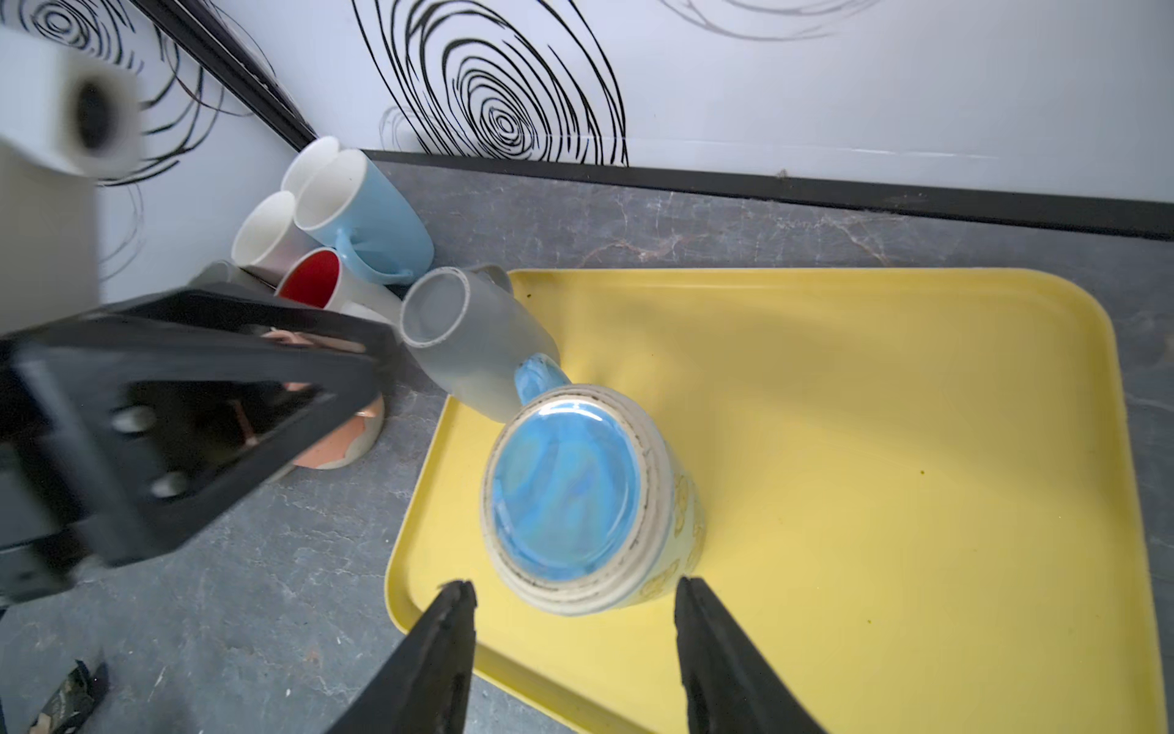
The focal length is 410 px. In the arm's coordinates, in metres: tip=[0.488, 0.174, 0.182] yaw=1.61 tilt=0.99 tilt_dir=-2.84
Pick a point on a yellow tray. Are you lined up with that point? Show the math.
Yellow tray: at (890, 416)
Going straight down, the gripper lands at: (631, 595)
Offset right in the picture: about 0.124 m
Offset up in the picture: about 0.079 m
Picture right, in the arm's axes = (cos(yaw), sin(yaw)) = (cos(1.61), sin(1.61)) = (-0.039, 0.999)
Picture up, in the arm's axes = (-sin(yaw), cos(yaw)) = (-0.999, -0.039)
Move = offset right * picture right + offset up * picture up = 0.124 * (-0.039, 0.999) + 0.079 * (-0.999, -0.039) = (-0.084, 0.121) m
Goal = tip + move = (0.488, 0.174) + (-0.084, 0.121) = (0.404, 0.295) m
Length of the move = sqrt((-0.084)^2 + 0.121^2) = 0.147 m
Lined up (within 0.02 m)? 0.147 >= 0.02, so no
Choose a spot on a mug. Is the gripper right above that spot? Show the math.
Mug: at (352, 210)
Going straight down, the gripper lands at: (631, 595)
Offset right in the picture: about -0.220 m
Offset up in the picture: about 0.266 m
Picture right, in the arm's axes = (cos(yaw), sin(yaw)) = (cos(1.61), sin(1.61)) = (-0.039, 0.999)
Picture up, in the arm's axes = (-sin(yaw), cos(yaw)) = (-0.999, -0.039)
Move = offset right * picture right + offset up * picture up = -0.220 * (-0.039, 0.999) + 0.266 * (-0.999, -0.039) = (-0.257, -0.230) m
Goal = tip + move = (0.488, 0.174) + (-0.257, -0.230) = (0.231, -0.056) m
Length of the move = sqrt((-0.257)^2 + (-0.230)^2) = 0.345 m
Lined up (within 0.02 m)? 0.345 >= 0.02, so no
